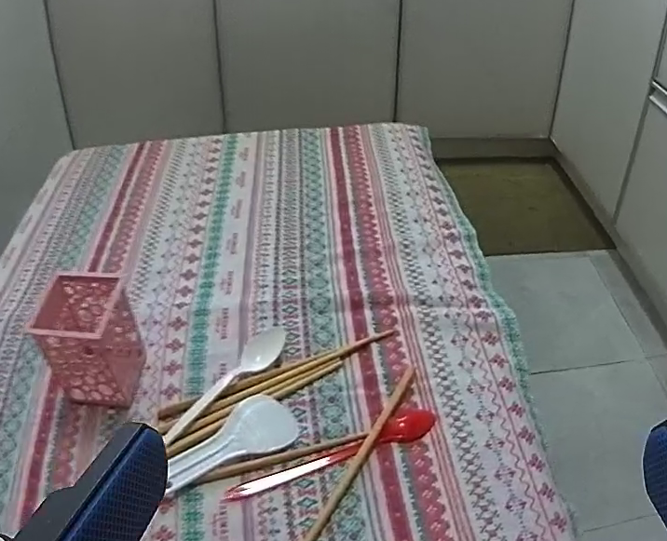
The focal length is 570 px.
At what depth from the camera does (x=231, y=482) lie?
17.59 inches

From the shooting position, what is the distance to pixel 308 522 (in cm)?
42.0

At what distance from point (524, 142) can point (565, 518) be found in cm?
116.1

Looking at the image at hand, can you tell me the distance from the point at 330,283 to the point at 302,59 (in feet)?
2.552

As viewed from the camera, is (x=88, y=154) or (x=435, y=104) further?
(x=435, y=104)

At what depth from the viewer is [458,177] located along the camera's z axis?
1.392m

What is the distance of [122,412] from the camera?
1.642 ft

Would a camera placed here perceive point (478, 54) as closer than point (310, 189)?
No

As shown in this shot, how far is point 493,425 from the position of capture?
47.9cm

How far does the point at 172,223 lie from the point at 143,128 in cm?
70.4

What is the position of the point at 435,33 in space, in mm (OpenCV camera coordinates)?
(219, -536, 1202)

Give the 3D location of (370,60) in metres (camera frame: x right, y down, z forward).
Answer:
(0.076, -0.475, 1.245)

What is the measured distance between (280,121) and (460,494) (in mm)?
1072

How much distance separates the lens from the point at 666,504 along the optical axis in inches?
3.80

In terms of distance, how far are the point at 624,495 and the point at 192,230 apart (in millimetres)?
713

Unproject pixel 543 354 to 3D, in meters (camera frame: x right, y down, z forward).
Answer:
(0.364, 0.148, 0.949)

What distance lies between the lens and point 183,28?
1.167 metres

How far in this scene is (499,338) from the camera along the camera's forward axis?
1.817 ft

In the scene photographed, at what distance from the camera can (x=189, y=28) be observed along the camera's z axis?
116.7cm

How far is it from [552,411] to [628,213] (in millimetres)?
447

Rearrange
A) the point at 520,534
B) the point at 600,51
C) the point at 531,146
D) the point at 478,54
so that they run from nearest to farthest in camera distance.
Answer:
the point at 520,534, the point at 600,51, the point at 478,54, the point at 531,146

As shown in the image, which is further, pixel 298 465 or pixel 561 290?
pixel 561 290

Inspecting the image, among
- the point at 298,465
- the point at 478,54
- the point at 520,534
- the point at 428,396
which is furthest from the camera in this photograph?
the point at 478,54
